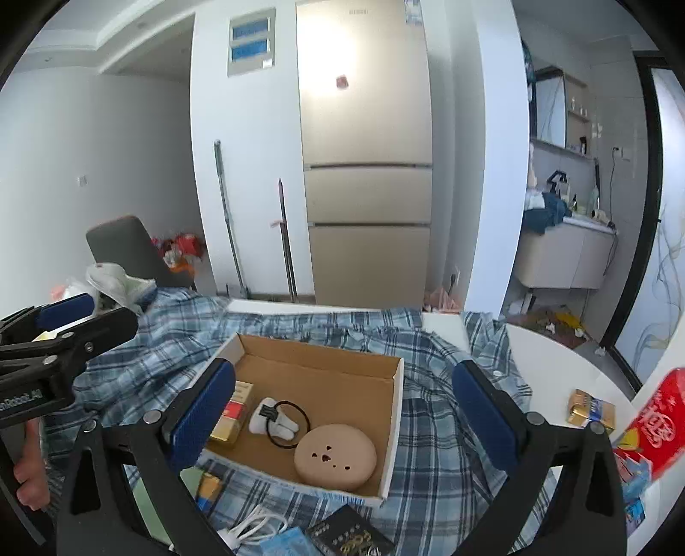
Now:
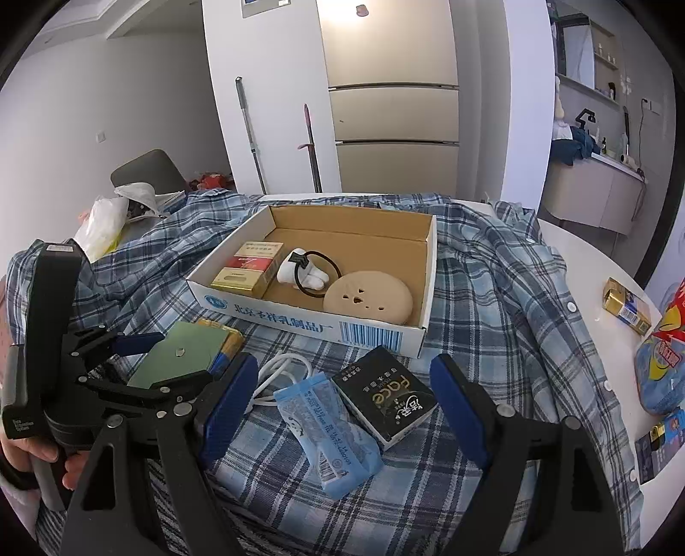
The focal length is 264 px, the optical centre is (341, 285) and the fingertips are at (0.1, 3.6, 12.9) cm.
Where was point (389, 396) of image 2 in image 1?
[354, 547]
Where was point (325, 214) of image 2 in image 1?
[294, 351]
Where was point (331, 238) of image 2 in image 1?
[300, 373]
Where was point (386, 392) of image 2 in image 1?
[351, 544]
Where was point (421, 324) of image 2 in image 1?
[382, 486]
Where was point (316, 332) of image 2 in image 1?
[289, 488]
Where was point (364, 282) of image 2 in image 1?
[331, 439]
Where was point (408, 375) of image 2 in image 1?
[370, 529]
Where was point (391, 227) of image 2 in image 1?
[358, 366]
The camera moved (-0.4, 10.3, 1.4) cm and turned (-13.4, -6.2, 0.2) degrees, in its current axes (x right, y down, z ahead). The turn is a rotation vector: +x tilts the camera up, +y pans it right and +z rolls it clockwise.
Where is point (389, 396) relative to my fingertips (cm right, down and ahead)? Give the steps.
In image 1: (354, 547)
Lens distortion: too large to triangulate
Depth by eye ≈ 16.2 cm
Right of the camera ≈ 3.2 cm
Down from the camera ≈ 7.3 cm
Offset = (right, down, depth) − fingertips = (3.2, 7.3, 16.2) − (0.1, 3.6, 12.9) = (3.1, 3.7, 3.3) cm
If I closed now, would that point be between the fingertips? no
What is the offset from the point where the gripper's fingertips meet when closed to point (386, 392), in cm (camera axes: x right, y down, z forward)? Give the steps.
In image 1: (351, 544)
Lens distortion: too large to triangulate
Depth by eye ≈ 16.4 cm
Right of the camera ≈ 3.0 cm
Down from the camera ≈ 7.1 cm
Offset = (right, down, depth) − fingertips = (3.0, 7.1, 16.4) − (0.1, 3.6, 12.9) = (2.9, 3.5, 3.5) cm
If I closed now, would that point be between the fingertips? no
